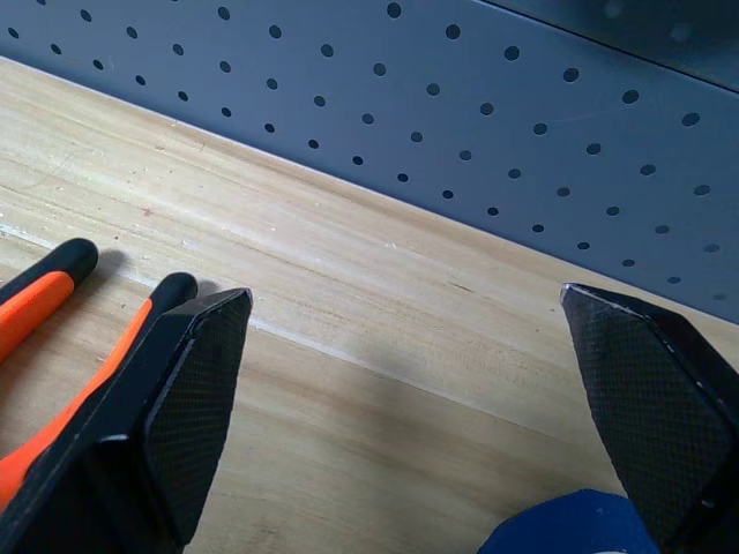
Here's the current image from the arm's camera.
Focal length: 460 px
Give me the range from the camera to the surface at (x=665, y=180).
Options: 20.0 centimeters | 11.3 centimeters | 35.6 centimeters
20.0 centimeters
How far away from the viewer does the surface at (x=139, y=309) sit?
Options: 36.6 centimeters | 17.3 centimeters
17.3 centimeters
Checking: how far is the surface at (x=146, y=515) from my camera right now?
Options: 11.0 centimeters | 6.3 centimeters | 19.3 centimeters
6.3 centimeters
Looking at this photo, what's the depth of the surface at (x=76, y=334)?
Options: 6.8 centimeters | 10.5 centimeters | 16.2 centimeters
16.2 centimeters
I need to know: is the surface at (x=458, y=229) over 10 centimeters from the camera?
Options: Yes | No
Yes
From the camera, how far is the surface at (x=517, y=230)?
Options: 24.6 centimeters | 2.8 centimeters | 11.9 centimeters | 5.8 centimeters
24.6 centimeters
